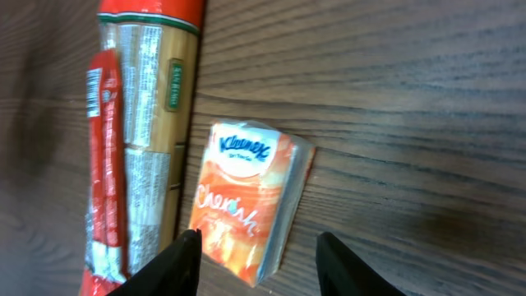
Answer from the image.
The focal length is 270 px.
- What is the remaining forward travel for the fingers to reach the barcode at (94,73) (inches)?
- 4.2 inches.
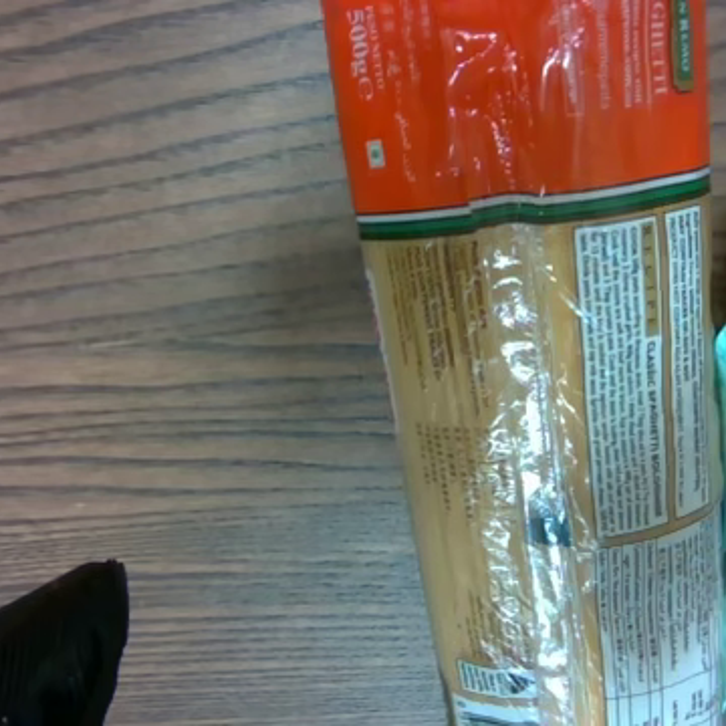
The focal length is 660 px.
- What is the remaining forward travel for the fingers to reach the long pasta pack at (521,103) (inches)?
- 2.5 inches.
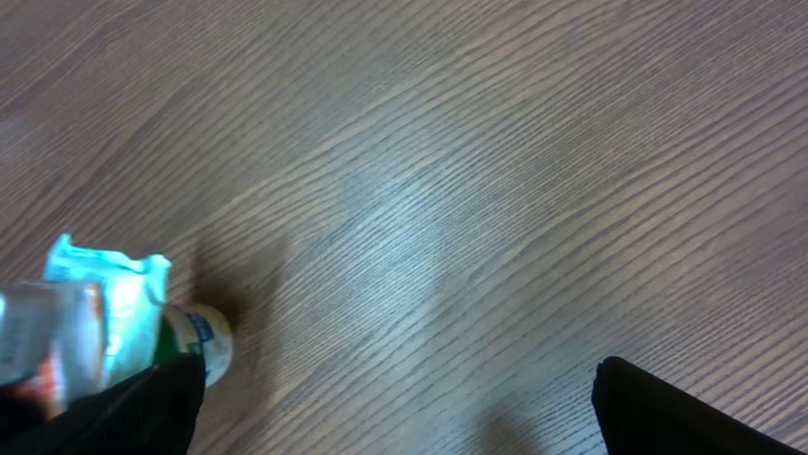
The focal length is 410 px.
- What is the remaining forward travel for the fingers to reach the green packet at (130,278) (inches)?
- 4.3 inches.
